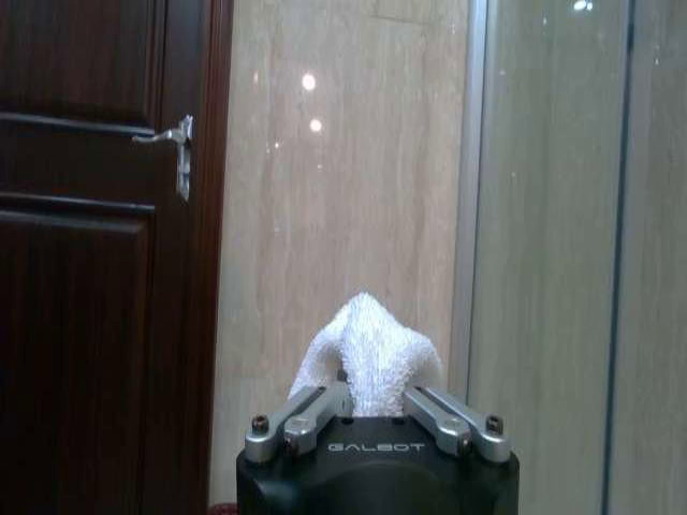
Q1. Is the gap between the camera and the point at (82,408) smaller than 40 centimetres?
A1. no

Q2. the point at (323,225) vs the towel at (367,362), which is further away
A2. the point at (323,225)

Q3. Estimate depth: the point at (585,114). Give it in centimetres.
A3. approximately 45.2 centimetres

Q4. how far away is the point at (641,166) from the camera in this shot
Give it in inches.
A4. approximately 14.4 inches

